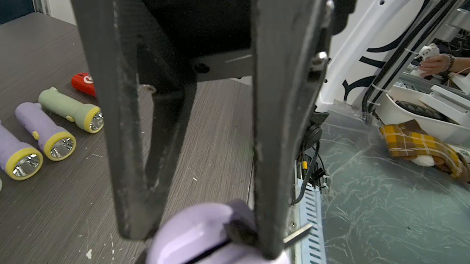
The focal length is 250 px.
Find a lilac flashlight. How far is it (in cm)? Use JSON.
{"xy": [55, 139], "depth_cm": 37.0}
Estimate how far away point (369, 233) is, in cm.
42.4
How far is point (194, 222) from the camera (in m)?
0.074
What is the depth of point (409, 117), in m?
0.622
